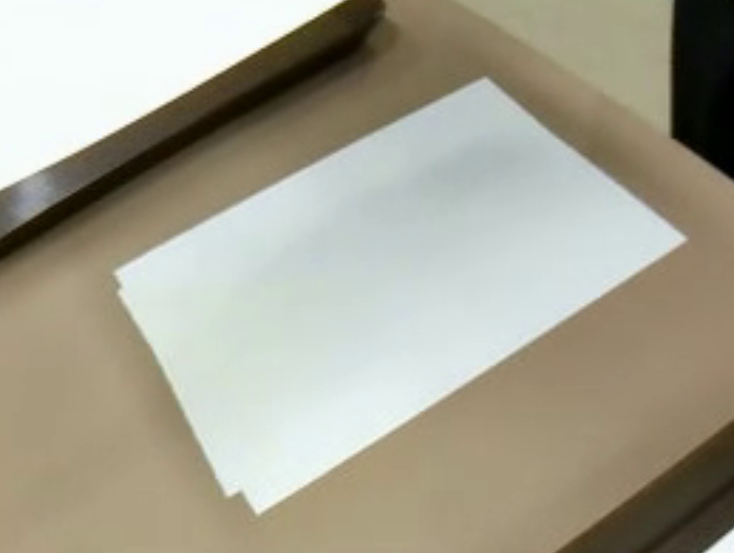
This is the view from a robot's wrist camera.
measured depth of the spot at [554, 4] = 2268 millimeters
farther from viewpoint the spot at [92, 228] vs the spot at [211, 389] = the spot at [92, 228]
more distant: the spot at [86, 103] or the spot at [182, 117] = the spot at [182, 117]
